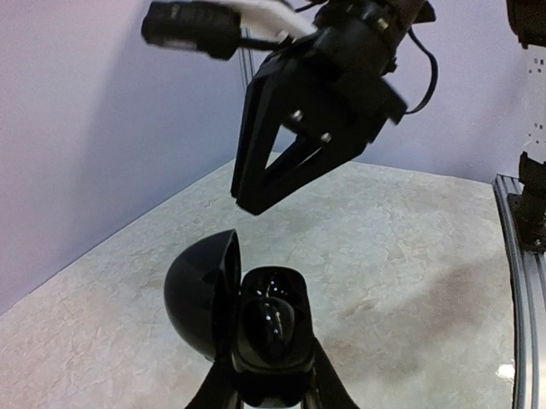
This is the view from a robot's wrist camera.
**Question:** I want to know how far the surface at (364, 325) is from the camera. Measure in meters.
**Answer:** It's roughly 0.310 meters from the lens.

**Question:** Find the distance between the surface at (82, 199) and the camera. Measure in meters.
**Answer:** Maybe 0.495 meters.

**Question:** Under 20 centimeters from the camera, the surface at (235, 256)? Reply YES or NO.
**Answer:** YES.

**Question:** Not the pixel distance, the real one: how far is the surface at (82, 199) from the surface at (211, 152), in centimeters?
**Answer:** 38.4 centimeters

